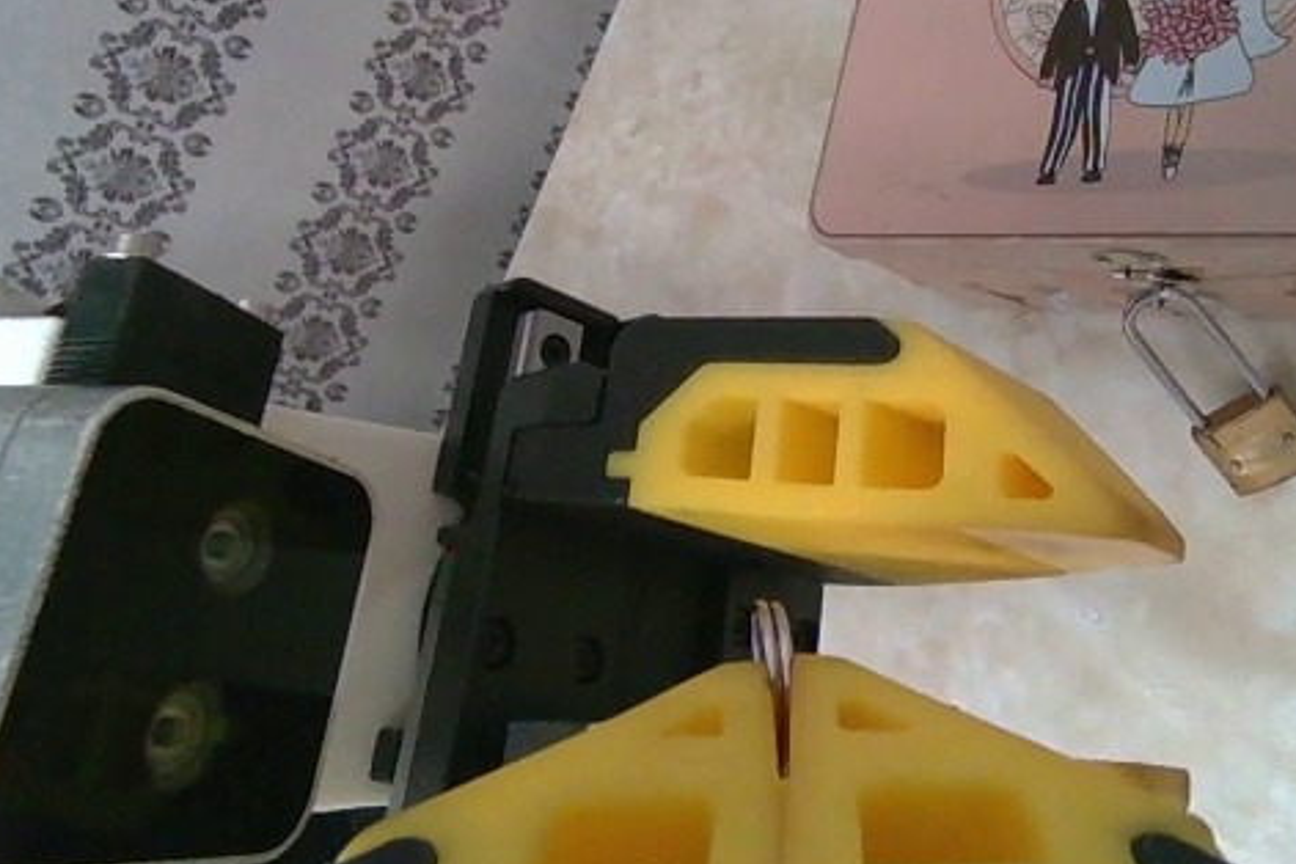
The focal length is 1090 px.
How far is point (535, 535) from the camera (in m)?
0.148
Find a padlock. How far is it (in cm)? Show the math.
Location: (1258, 444)
Edge pixels: (1145, 293), (1285, 480)
Span in the image = √((1285 − 1145)² + (480 − 293)²) = 234 px
True span ≈ 7.2 cm
Depth = focal length × true span ÷ span in the image = 1090 × 7.2 ÷ 234 = 33.5 cm
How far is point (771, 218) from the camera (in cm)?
52.6
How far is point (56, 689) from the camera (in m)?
0.095
